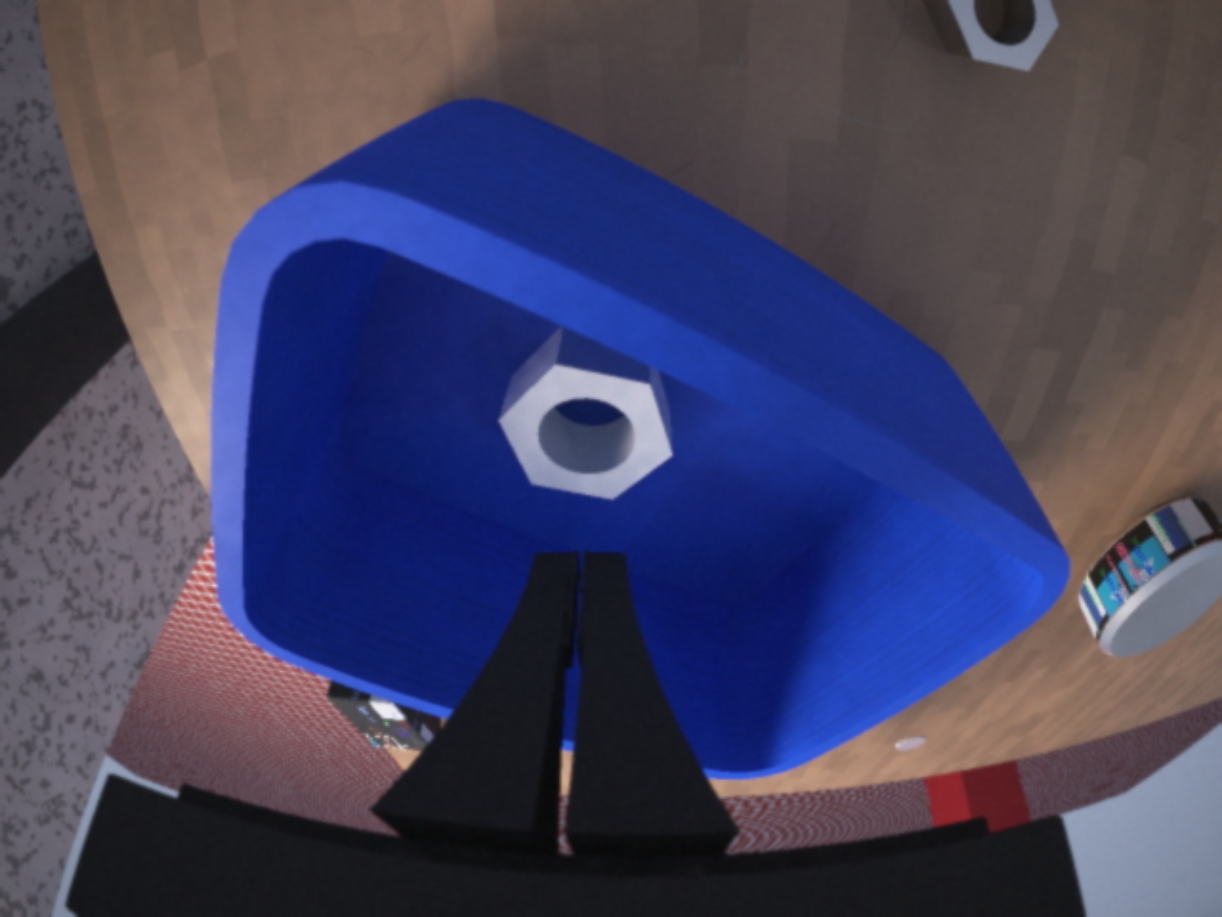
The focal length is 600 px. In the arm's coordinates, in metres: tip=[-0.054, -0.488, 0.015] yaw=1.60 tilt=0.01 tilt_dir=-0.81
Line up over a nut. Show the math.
Nut: at (575, 444)
Where the gripper would land: (597, 392)
Offset right in the image: about -0.006 m
Offset up in the image: about -0.011 m
Image right, in the arm's axes = (cos(yaw), sin(yaw)) = (cos(1.60), sin(1.60)) = (-0.029, 1.000)
Image up, in the arm's axes = (-sin(yaw), cos(yaw)) = (-1.000, -0.029)
Move = offset right * image right + offset up * image up = -0.006 * (-0.029, 1.000) + (-0.011) * (-1.000, -0.029) = (0.011, -0.006) m
Goal = tip + move = (-0.054, -0.488) + (0.011, -0.006) = (-0.043, -0.494) m
Distance to move = sqrt(0.011^2 + (-0.006)^2) = 0.013 m
Lined up before the move (within 0.02 m)? 0.013 < 0.02, so yes
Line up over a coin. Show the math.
Coin: at (909, 742)
Where the gripper would land: (597, 392)
Offset right in the image: about 0.195 m
Offset up in the image: about -0.270 m
Image right, in the arm's axes = (cos(yaw), sin(yaw)) = (cos(1.60), sin(1.60)) = (-0.029, 1.000)
Image up, in the arm's axes = (-sin(yaw), cos(yaw)) = (-1.000, -0.029)
Move = offset right * image right + offset up * image up = 0.195 * (-0.029, 1.000) + (-0.270) * (-1.000, -0.029) = (0.264, 0.203) m
Goal = tip + move = (-0.054, -0.488) + (0.264, 0.203) = (0.210, -0.285) m
Distance to move = sqrt(0.264^2 + 0.203^2) = 0.333 m
Lined up before the move (within 0.02 m)? 0.333 >= 0.02, so no
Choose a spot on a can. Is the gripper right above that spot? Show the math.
Can: at (1154, 577)
Where the gripper would land: (597, 392)
Offset right in the image: about 0.228 m
Offset up in the image: about -0.062 m
Image right, in the arm's axes = (cos(yaw), sin(yaw)) = (cos(1.60), sin(1.60)) = (-0.029, 1.000)
Image up, in the arm's axes = (-sin(yaw), cos(yaw)) = (-1.000, -0.029)
Move = offset right * image right + offset up * image up = 0.228 * (-0.029, 1.000) + (-0.062) * (-1.000, -0.029) = (0.055, 0.230) m
Goal = tip + move = (-0.054, -0.488) + (0.055, 0.230) = (0.001, -0.258) m
Distance to move = sqrt(0.055^2 + 0.230^2) = 0.236 m
Lined up (within 0.02 m)? 0.236 >= 0.02, so no
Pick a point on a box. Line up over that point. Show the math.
Box: at (384, 719)
Where the gripper would land: (597, 392)
Offset right in the image: about -0.118 m
Offset up in the image: about -0.190 m
Image right, in the arm's axes = (cos(yaw), sin(yaw)) = (cos(1.60), sin(1.60)) = (-0.029, 1.000)
Image up, in the arm's axes = (-sin(yaw), cos(yaw)) = (-1.000, -0.029)
Move = offset right * image right + offset up * image up = -0.118 * (-0.029, 1.000) + (-0.190) * (-1.000, -0.029) = (0.193, -0.112) m
Goal = tip + move = (-0.054, -0.488) + (0.193, -0.112) = (0.139, -0.600) m
Distance to move = sqrt(0.193^2 + (-0.112)^2) = 0.223 m
Lined up before the move (within 0.02 m)? 0.223 >= 0.02, so no
